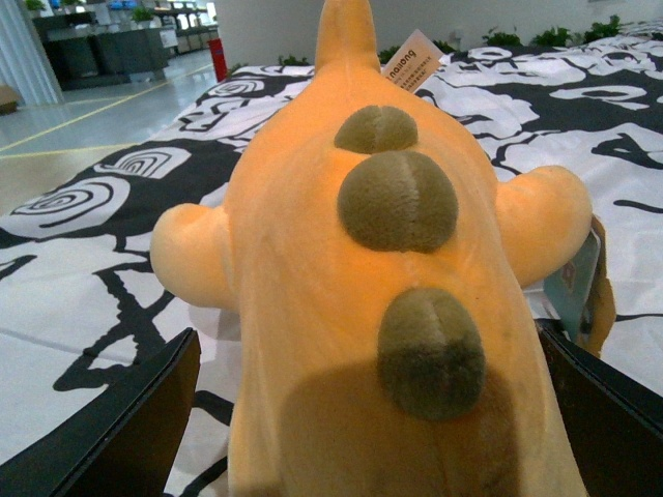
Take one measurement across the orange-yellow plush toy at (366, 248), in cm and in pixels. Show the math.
Real size ≈ 14.9 cm
Opposite edges: (152, 248), (577, 248)
Apparent size = 577 − 152 = 425 px
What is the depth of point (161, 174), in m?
0.47
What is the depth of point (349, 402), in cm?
6.9
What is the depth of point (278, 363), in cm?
8.1
